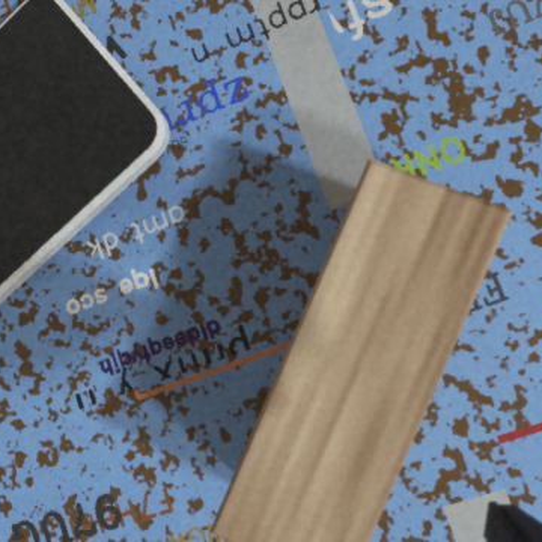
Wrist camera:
### How much lateral travel brings the tool tip in line with the block at (362, 362)? Spell it out.
right thirty-five millimetres

### how much further does the gripper need to advance to be level with the block at (362, 362)
Spell it out.
forty-eight millimetres

### Which horizontal and vertical shift centers the end effector on the spot at (234, 107)? Spell it out.
right ten millimetres; up fifty-three millimetres

### How far should you strafe to line up with the spot at (471, 470)? Spell it out.
right seventy-four millimetres

